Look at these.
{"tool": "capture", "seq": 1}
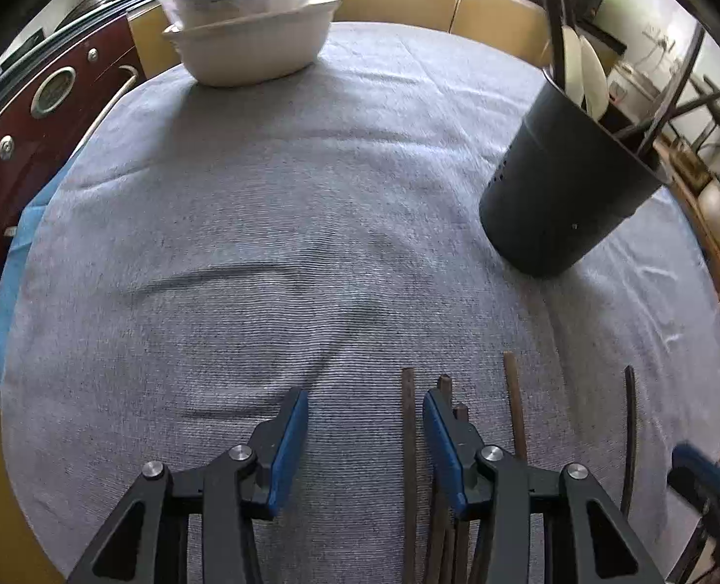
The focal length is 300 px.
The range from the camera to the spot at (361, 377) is 128 mm.
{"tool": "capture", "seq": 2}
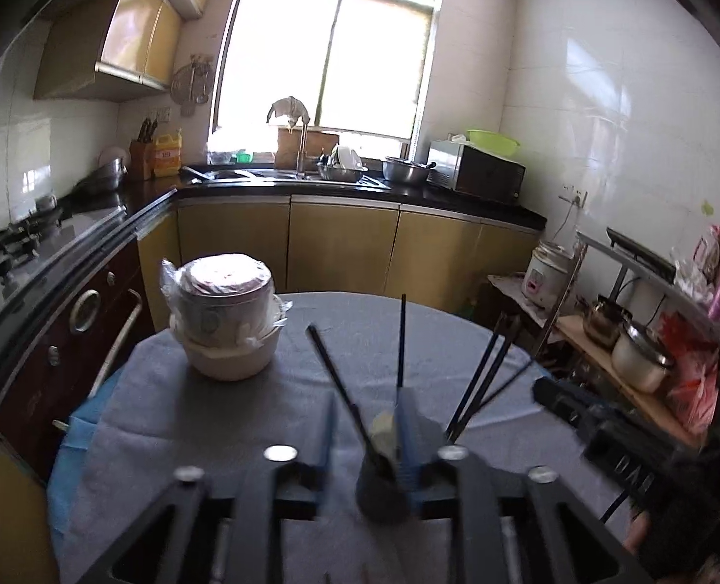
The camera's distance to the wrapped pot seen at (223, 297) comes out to 345 mm.
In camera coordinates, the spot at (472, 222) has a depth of 1260 mm.
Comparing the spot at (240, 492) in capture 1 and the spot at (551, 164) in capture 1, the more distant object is the spot at (551, 164) in capture 1.
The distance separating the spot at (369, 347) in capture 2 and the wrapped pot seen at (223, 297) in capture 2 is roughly 283 mm.
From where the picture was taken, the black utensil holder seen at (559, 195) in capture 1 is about 110 mm away.
